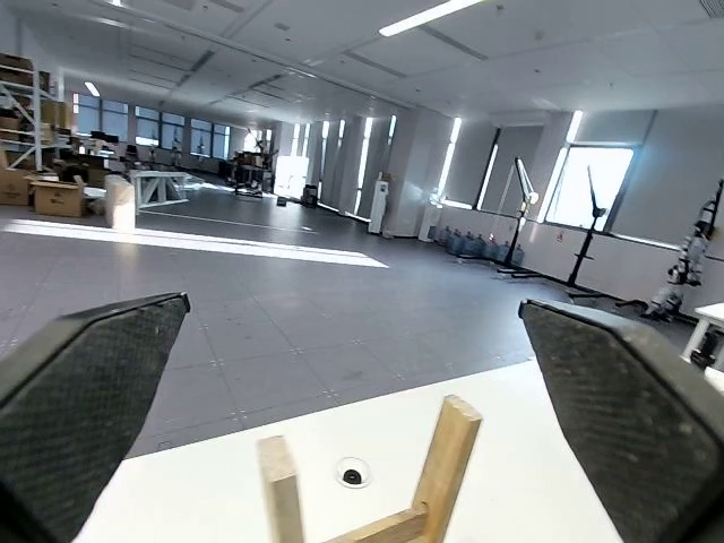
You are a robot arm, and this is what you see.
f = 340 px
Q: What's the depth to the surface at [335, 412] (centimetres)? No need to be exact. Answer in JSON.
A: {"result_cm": 61}
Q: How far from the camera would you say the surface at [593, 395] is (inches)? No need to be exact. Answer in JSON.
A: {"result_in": 3}
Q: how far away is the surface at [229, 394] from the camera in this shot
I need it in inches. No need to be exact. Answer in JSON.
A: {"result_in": 65}
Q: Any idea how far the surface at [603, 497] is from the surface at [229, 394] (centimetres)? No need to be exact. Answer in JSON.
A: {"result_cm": 179}
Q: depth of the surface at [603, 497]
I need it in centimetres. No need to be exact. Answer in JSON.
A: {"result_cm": 6}
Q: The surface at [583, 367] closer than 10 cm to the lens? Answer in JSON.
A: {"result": true}
